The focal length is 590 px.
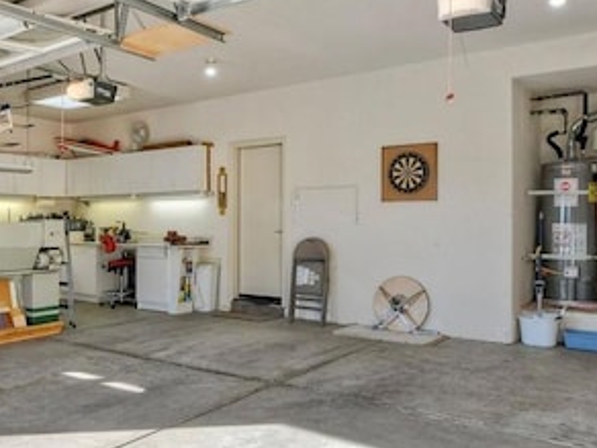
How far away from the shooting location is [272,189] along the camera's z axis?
8251 mm

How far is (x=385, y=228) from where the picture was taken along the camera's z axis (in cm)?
708

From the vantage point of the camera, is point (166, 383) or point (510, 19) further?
point (510, 19)

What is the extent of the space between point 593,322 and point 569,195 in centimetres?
132

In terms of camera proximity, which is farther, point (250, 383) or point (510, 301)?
point (510, 301)

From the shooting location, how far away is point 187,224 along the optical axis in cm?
885

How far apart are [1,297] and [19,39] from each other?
325cm

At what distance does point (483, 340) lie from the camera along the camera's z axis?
6438 mm

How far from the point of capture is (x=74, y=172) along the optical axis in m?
9.56

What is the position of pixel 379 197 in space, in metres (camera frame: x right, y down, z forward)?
(0.92, -0.32, 7.11)

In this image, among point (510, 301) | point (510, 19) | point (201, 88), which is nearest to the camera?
point (510, 19)

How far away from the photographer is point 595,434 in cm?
367

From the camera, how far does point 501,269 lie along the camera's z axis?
636 cm

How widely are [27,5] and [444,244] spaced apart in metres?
4.79

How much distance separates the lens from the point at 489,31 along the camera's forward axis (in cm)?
568

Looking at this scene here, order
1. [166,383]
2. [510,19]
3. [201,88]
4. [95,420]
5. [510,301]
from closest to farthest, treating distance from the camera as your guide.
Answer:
[95,420]
[166,383]
[510,19]
[510,301]
[201,88]

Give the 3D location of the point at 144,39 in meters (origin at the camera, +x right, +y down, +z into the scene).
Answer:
(-1.19, -1.41, 4.39)

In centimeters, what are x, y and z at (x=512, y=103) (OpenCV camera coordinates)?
(217, -125, 633)

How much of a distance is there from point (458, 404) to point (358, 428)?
3.03 ft

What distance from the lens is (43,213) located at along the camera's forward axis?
9708 mm

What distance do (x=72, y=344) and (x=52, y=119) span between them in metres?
5.08

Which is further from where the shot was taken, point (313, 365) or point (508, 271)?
point (508, 271)

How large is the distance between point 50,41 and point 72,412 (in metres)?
2.56
